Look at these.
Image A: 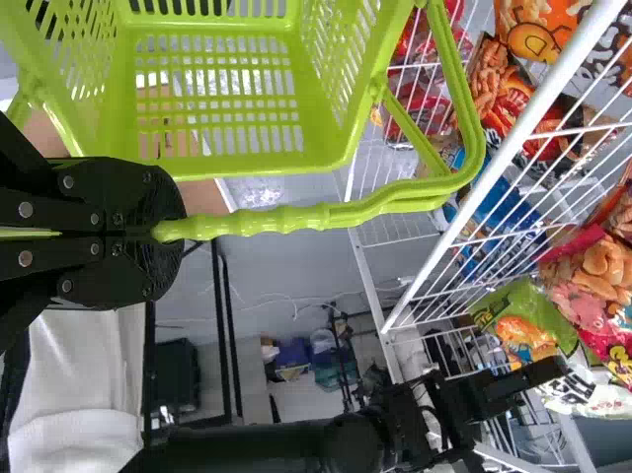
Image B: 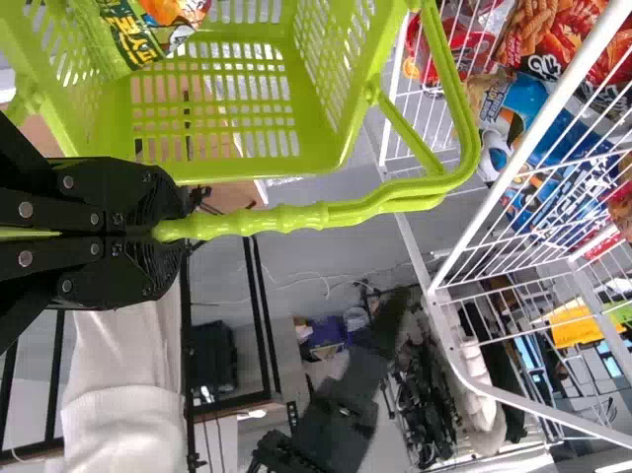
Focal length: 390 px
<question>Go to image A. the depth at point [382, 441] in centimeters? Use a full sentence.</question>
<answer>Along the camera's viewing axis, point [382, 441] is 43.6 cm out.</answer>
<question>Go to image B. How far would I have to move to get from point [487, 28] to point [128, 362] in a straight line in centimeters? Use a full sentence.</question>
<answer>Going straight from point [487, 28] to point [128, 362] covers 117.9 cm.</answer>
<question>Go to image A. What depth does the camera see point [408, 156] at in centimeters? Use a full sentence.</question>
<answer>Point [408, 156] appears at a camera distance of 86.8 cm.</answer>
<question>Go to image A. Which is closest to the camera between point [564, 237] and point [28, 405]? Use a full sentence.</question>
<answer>Between point [564, 237] and point [28, 405], the lens is nearest to point [564, 237].</answer>
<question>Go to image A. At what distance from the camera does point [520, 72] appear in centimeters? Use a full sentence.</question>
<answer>The camera depth at point [520, 72] is 48.5 cm.</answer>
